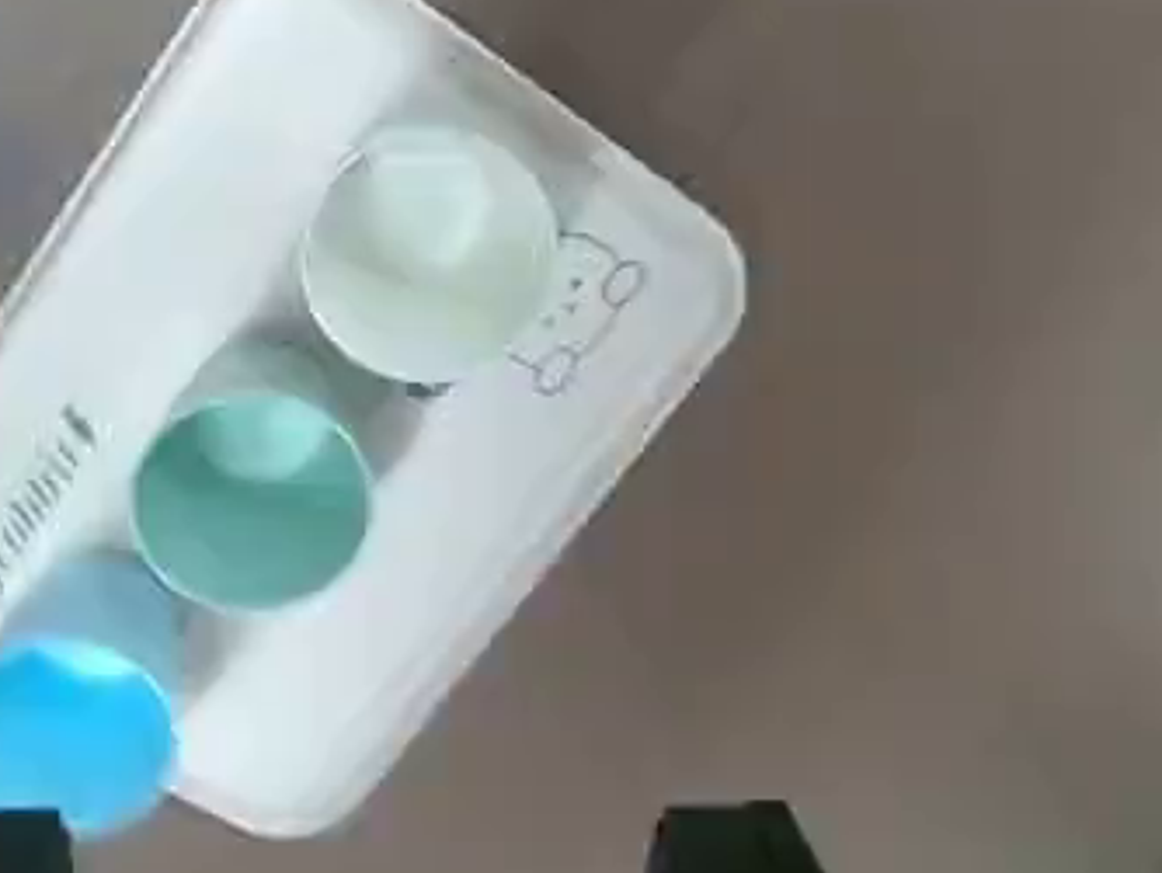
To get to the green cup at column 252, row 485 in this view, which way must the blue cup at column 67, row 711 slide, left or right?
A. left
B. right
B
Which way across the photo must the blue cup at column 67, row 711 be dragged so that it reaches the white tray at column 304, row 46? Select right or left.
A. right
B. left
A
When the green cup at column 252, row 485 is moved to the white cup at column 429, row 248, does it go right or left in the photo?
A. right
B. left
A
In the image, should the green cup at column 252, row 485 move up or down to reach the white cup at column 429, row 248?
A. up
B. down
A
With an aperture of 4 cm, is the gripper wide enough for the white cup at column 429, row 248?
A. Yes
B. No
B
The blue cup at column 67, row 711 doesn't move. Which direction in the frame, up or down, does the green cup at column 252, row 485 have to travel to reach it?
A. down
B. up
A
